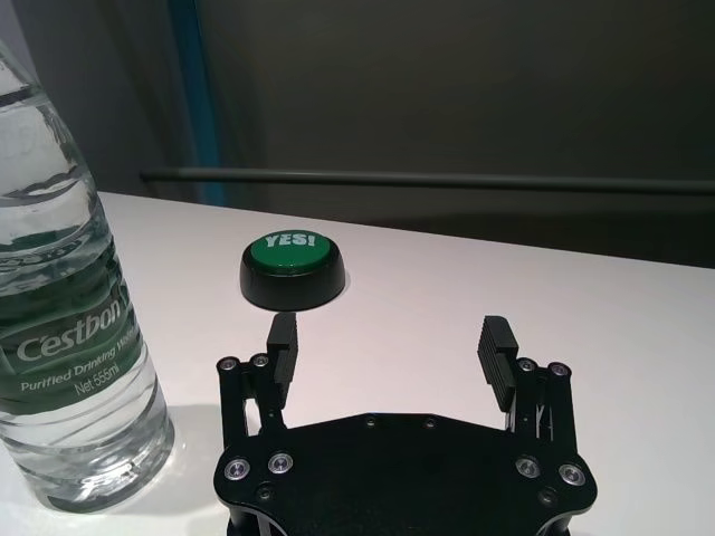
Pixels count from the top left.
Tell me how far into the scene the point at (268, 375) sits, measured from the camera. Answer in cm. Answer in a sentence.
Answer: That's 13.9 cm.
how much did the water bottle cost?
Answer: can't tell from the photo
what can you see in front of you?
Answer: there's a bottle of water and a push button on a white table, with a bar behind it and my black gripper in front.
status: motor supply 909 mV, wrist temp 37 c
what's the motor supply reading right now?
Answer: 909 mV
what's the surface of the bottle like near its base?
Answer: it's clear plastic with slanted, wavy ridges running around it.
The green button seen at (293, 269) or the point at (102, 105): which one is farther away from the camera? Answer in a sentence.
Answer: I think the point at (102, 105).
